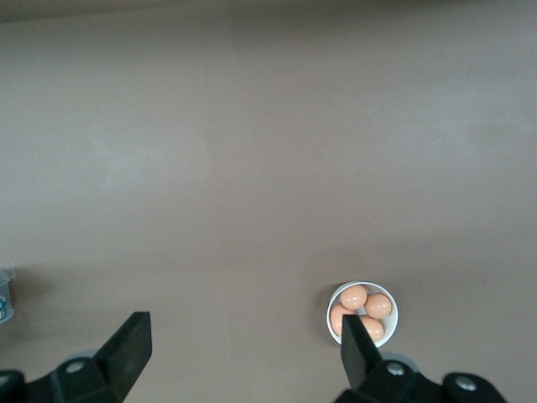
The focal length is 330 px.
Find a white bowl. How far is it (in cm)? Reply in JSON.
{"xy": [388, 322], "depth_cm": 53.3}
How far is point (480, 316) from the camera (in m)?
0.575
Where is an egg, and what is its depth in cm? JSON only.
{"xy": [353, 297], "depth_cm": 52.5}
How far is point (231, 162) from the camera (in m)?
0.566
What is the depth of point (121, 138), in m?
0.567
